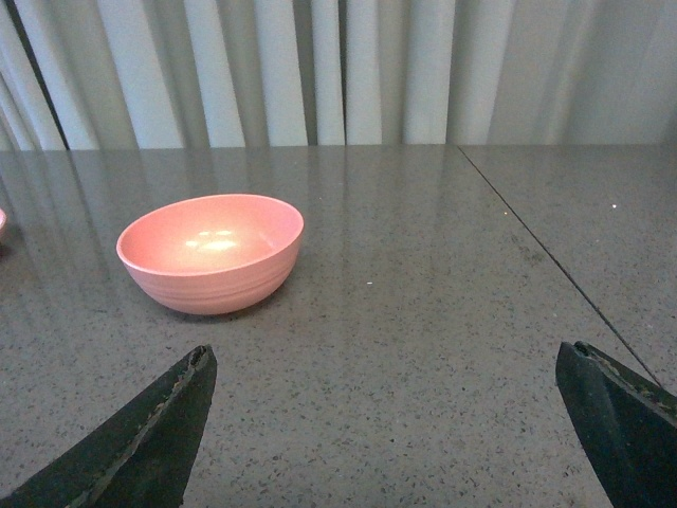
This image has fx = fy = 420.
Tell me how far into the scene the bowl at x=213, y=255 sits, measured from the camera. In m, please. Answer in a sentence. In this image, the depth of the bowl at x=213, y=255 is roughly 0.377 m.
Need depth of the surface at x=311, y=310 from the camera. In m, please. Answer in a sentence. Along the camera's viewing axis, the surface at x=311, y=310 is 0.319 m out.
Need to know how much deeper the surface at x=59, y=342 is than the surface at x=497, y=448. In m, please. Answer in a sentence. Along the viewing axis, the surface at x=59, y=342 lies beyond the surface at x=497, y=448 by 0.075 m.
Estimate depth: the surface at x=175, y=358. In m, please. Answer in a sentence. In this image, the depth of the surface at x=175, y=358 is roughly 0.277 m.
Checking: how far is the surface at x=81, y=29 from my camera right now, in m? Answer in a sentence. The picture puts the surface at x=81, y=29 at a depth of 0.656 m.
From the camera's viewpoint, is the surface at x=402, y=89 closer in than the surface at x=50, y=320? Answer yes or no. No
